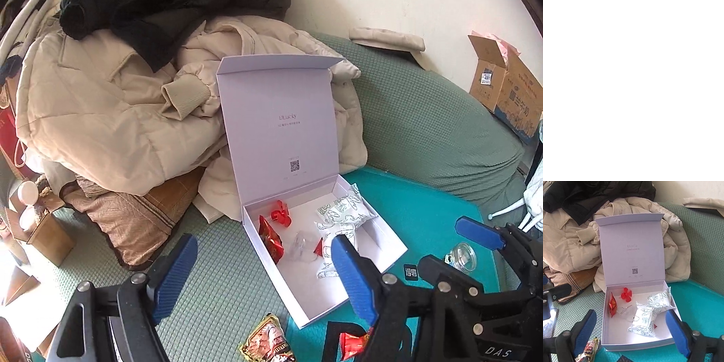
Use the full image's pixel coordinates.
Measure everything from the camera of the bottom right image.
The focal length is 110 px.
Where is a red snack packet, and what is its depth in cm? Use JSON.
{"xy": [612, 306], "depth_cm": 33.9}
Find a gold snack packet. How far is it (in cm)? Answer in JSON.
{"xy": [588, 351], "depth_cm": 23.3}
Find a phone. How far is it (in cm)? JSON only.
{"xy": [548, 323], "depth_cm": 32.3}
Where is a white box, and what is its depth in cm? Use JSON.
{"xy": [621, 334], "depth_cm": 30.8}
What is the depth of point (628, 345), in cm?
23.9
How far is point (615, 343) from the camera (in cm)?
28.7
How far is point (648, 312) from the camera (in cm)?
29.3
